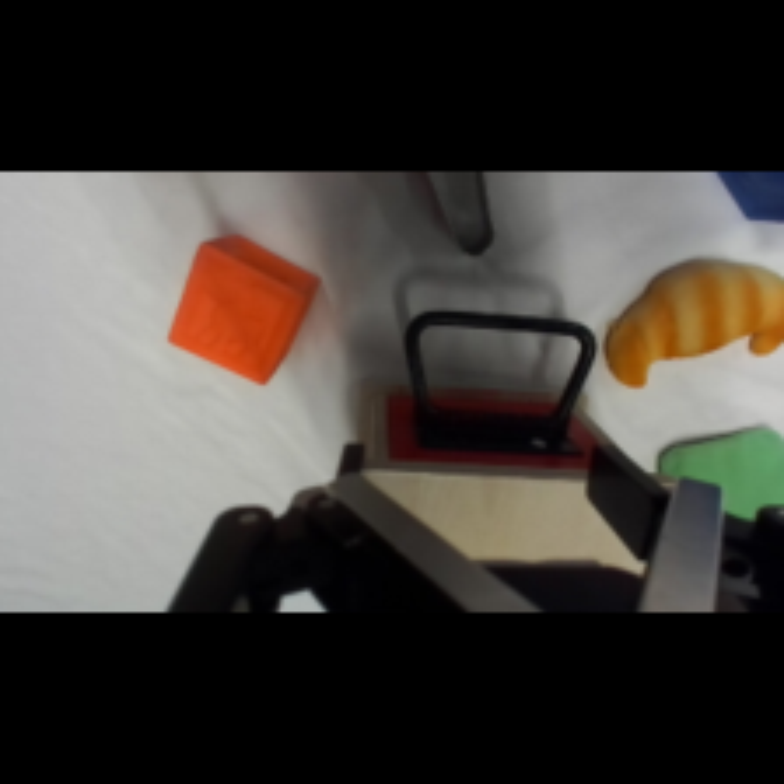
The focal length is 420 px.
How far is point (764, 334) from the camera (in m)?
0.266
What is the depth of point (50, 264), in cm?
25.6
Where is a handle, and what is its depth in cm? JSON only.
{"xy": [498, 372], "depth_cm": 28.6}
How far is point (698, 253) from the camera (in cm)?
25.8
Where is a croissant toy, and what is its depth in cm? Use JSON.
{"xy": [701, 320], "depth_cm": 24.9}
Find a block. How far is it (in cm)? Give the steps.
Location: (243, 309)
Opposite edges: (186, 281), (294, 331)
Size in the image = √((294 - 186)² + (331 - 281)²) = 119 px
Physical size ≈ 5.7 cm
Distance from the camera = focal length · physical size / size in the image = 420 · 5.7 / 119 = 20.1 cm
